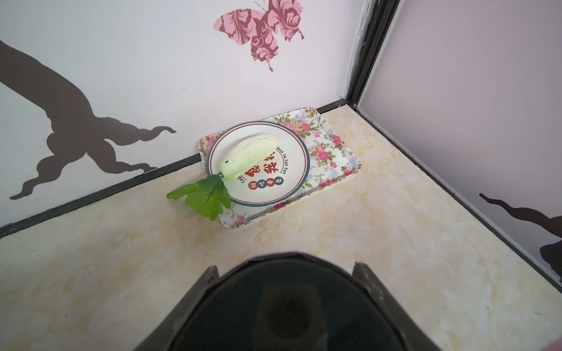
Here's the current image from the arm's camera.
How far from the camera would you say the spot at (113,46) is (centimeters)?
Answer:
26.3
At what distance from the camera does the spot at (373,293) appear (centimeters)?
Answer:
7.2
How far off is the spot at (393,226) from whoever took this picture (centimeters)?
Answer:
35.7
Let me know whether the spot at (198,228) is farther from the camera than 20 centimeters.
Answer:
Yes.
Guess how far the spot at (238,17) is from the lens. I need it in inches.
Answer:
12.7
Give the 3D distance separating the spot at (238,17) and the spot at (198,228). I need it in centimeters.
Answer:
33.2
